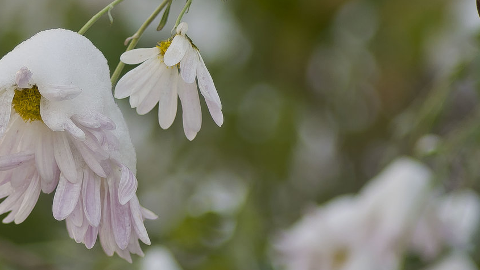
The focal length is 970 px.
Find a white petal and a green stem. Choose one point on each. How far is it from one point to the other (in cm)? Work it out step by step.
White petal: at (209, 92), depth ≈ 23.3 cm
Green stem: at (144, 27), depth ≈ 23.8 cm
Offset across the image ≈ 2.2 cm
Depth offset = 23.8 - 23.3 = 0.5 cm
Straight-line distance = sqrt(offset across the image^2 + depth offset^2) = sqrt(2.2^2 + 0.5^2) = 2.3 cm
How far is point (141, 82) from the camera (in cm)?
24.5
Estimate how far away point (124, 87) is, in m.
0.243
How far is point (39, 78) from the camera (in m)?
0.231
